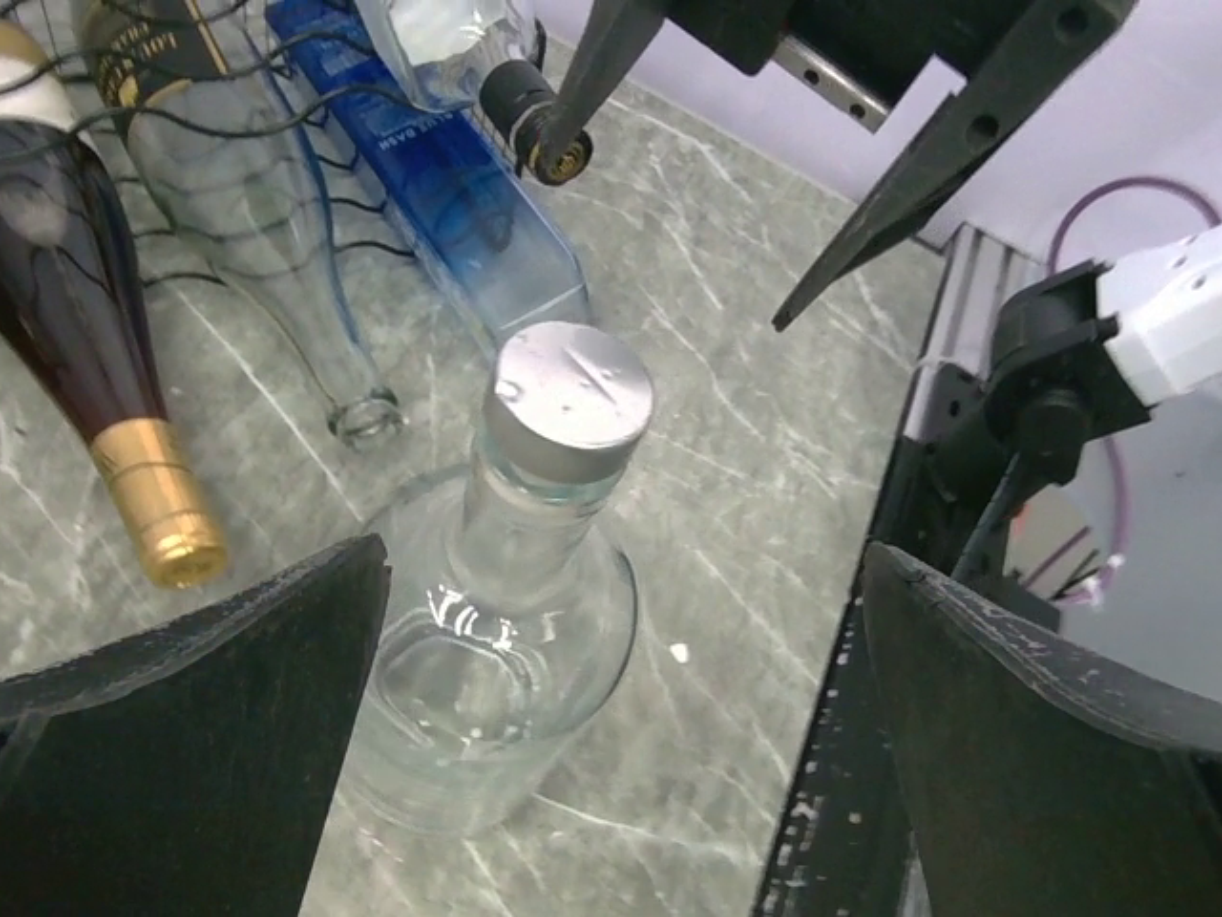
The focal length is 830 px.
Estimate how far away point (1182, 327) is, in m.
0.37
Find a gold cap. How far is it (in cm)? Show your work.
Position in the image: (155, 491)
Edges: (124, 422), (198, 583)
Size in the image = √((198 − 124)² + (583 − 422)²) = 177 px
True size ≈ 6.8 cm
Depth = focal length × true size / size in the image = 830 × 6.8 / 177 = 31.9 cm
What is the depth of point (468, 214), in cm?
42.0
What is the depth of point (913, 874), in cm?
37.5
